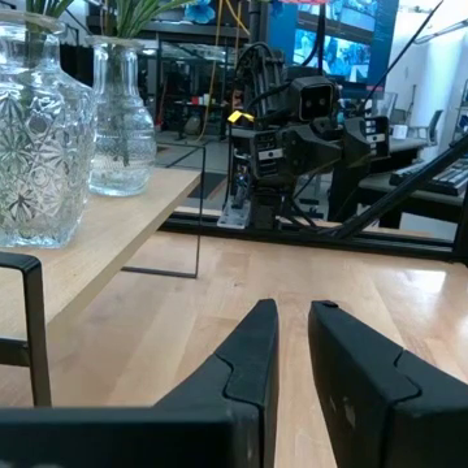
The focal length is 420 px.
Operator: Am I to the right of the vase at <17, 105>, meaning I should slide left? (yes/no)
Robot: Yes
Operator: How far to go forward till I'm level with the vase at <17, 105>, in mm?
Robot: 125
Operator: gripper cam: up or down to line up with the vase at <17, 105>?
Robot: up
